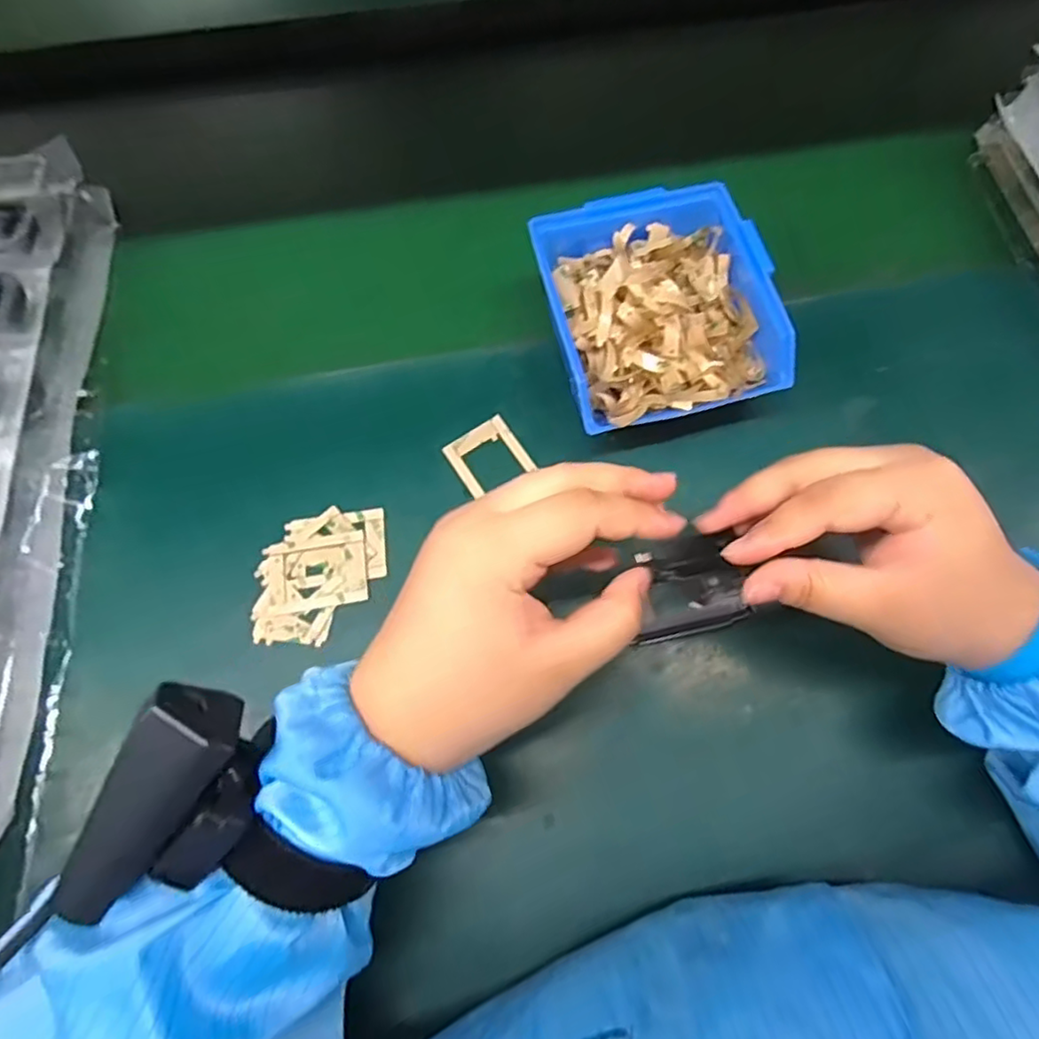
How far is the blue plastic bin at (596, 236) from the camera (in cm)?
38.0
